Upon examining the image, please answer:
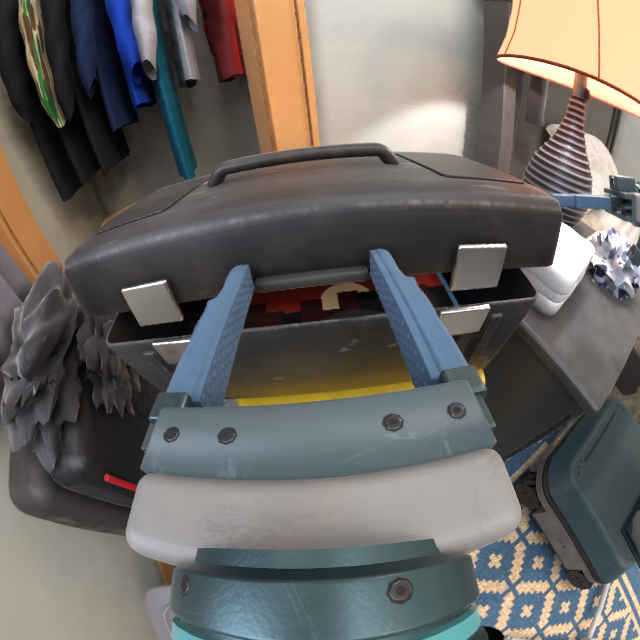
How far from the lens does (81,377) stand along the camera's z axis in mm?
333

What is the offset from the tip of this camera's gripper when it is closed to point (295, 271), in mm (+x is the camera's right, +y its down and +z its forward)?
(-9, 1, 3)

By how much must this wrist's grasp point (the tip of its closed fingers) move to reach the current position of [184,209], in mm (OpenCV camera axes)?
(-85, -44, -1)

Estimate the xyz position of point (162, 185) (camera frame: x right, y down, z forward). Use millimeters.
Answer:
(-745, -636, 1089)

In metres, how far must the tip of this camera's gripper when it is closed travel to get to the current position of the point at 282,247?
0.021

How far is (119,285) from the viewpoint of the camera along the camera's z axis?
164 mm

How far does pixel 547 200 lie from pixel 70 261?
1.155 feet

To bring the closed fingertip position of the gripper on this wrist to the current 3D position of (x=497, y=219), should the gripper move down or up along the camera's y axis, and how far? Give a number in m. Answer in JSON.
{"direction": "up", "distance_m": 0.034}

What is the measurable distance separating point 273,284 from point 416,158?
188 millimetres

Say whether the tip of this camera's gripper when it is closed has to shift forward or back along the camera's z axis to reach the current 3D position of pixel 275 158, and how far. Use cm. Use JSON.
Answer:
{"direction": "forward", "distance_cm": 3.7}

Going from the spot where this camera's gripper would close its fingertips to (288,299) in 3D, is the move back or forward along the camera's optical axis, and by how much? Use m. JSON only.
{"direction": "forward", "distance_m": 0.144}

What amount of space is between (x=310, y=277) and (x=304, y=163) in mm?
150

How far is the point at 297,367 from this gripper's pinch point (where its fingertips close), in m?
0.109

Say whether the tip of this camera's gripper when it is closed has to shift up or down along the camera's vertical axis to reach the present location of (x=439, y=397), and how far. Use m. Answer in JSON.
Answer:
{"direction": "down", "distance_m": 0.048}

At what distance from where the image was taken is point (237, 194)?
0.171 metres

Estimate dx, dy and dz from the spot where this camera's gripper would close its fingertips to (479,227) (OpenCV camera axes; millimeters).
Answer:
(107, -28, -13)

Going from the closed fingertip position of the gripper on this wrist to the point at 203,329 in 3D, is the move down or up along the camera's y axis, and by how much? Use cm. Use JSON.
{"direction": "down", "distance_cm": 3.4}

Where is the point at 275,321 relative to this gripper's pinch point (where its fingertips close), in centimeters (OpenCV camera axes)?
(-4.0, 3.2, 12.5)

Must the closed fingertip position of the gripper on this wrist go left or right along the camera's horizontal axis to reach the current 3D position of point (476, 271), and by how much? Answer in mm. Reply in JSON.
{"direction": "right", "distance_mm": 109}

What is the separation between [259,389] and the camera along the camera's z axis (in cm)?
27.7
